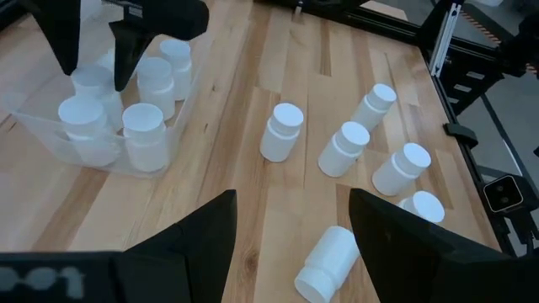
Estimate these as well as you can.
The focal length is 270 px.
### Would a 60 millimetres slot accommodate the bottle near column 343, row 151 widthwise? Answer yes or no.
yes

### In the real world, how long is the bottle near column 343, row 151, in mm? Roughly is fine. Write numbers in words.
seventy-six millimetres

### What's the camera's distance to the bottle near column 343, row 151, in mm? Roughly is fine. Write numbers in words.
three hundred twenty-two millimetres

